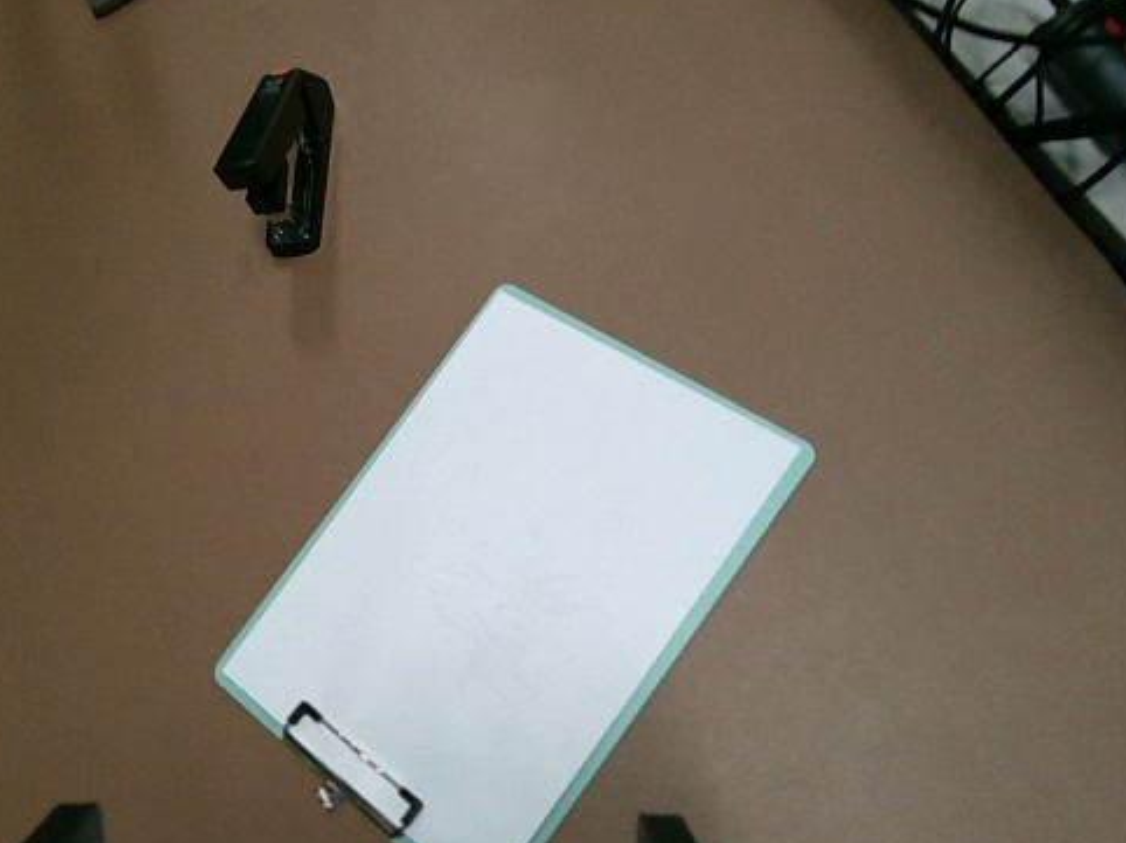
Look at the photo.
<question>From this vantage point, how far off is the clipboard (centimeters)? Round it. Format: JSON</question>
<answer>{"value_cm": 52}</answer>
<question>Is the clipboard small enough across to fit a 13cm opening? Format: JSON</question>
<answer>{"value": false}</answer>
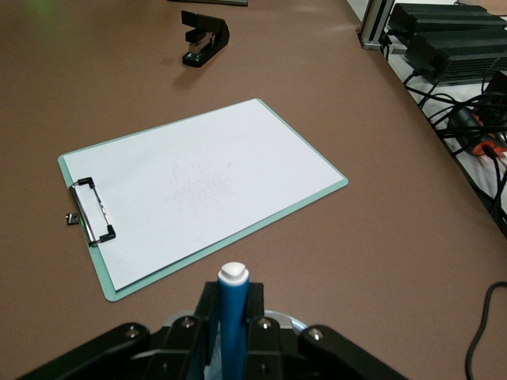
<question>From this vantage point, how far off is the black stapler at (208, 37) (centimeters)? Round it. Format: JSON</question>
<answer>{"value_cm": 59}</answer>
